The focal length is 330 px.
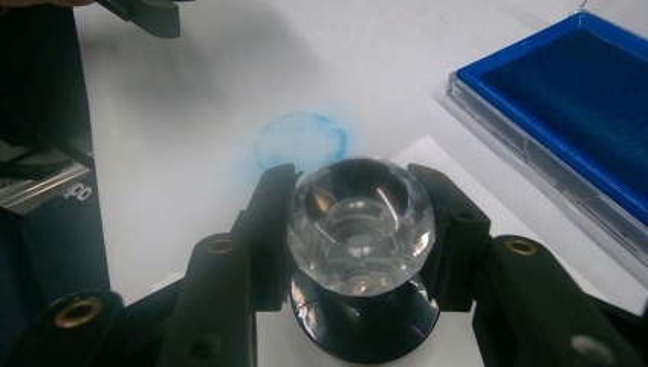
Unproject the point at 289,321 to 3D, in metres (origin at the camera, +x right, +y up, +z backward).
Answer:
(-0.012, -0.051, -0.123)

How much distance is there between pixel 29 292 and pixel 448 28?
0.975ft

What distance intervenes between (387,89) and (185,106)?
0.123 meters

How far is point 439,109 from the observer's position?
0.176 m

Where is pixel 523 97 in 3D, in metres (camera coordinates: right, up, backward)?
(0.093, 0.040, -0.154)

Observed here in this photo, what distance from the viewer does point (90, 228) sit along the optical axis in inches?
8.19

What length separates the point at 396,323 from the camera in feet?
0.289

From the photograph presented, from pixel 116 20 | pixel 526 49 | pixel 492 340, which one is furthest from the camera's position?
pixel 116 20

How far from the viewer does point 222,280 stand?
0.061 m

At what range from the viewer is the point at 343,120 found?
7.12 inches

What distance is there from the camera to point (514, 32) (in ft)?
0.664

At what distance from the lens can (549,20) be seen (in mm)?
205

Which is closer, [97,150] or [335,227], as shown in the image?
[335,227]

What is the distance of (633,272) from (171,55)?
28.0 cm

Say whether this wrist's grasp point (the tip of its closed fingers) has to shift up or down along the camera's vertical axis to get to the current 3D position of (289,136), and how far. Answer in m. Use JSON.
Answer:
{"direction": "up", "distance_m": 0.031}

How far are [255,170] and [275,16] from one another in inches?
5.70

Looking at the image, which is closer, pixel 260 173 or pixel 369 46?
pixel 260 173

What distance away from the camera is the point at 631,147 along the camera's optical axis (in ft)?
0.432

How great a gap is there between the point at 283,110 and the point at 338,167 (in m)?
0.117

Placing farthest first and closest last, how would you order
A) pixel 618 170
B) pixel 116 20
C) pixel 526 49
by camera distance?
1. pixel 116 20
2. pixel 526 49
3. pixel 618 170

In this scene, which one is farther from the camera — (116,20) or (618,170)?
(116,20)

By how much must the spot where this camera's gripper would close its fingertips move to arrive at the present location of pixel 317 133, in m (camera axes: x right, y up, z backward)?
(-0.012, 0.033, -0.065)

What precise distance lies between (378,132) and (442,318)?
0.309ft

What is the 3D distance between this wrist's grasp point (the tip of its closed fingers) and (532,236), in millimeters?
78

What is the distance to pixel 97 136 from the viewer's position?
200mm

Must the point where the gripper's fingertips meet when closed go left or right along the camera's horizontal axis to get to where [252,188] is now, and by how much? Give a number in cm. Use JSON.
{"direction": "left", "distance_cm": 4.3}

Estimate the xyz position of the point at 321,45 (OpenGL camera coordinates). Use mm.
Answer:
(-1, 92, -222)
